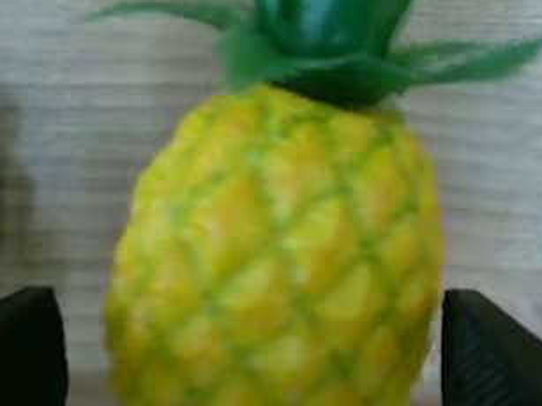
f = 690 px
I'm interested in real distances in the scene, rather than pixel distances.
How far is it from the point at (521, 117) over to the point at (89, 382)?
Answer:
11.6 centimeters.
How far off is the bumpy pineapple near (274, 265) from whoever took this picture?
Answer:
10.3 centimeters.
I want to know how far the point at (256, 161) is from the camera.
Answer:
10.1 centimeters.
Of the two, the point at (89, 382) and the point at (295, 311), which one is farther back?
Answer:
The point at (89, 382).
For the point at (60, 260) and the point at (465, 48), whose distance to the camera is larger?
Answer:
The point at (60, 260).
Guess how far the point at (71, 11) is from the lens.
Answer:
15.5 centimeters.
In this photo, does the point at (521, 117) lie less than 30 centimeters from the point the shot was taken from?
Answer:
Yes.
